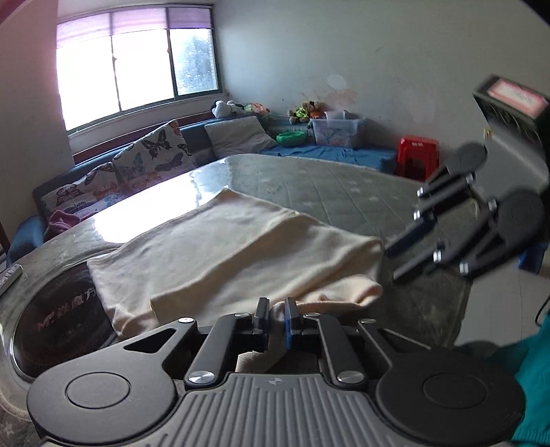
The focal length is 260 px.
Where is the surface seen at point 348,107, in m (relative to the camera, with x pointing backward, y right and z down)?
(-1.996, 0.634, -1.206)

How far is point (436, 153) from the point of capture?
56.84 inches

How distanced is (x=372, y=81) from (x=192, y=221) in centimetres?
209.3

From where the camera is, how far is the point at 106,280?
0.273m

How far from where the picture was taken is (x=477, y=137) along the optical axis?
1.353 meters

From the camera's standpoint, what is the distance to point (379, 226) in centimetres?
31.8

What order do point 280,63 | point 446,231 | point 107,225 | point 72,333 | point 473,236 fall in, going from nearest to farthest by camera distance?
1. point 473,236
2. point 72,333
3. point 446,231
4. point 107,225
5. point 280,63

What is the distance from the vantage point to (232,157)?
0.734 metres

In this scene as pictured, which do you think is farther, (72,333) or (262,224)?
(262,224)

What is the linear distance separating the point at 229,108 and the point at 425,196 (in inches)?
95.43

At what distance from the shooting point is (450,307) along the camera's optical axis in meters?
0.187

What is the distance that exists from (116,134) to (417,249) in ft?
8.858

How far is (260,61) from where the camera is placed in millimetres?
2284

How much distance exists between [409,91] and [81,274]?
87.49 inches

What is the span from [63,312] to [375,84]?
231.3 cm

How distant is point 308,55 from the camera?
6.328 feet

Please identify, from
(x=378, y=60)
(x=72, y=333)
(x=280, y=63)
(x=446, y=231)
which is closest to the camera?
(x=72, y=333)

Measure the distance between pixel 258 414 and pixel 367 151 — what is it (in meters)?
2.048

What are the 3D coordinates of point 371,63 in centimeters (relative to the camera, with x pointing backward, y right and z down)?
(-162.7, 77.9, -148.6)

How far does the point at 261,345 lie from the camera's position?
10.2 cm

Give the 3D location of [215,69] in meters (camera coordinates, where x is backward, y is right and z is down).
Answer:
(-2.680, -0.800, -2.236)

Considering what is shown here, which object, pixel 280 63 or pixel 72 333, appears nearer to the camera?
pixel 72 333
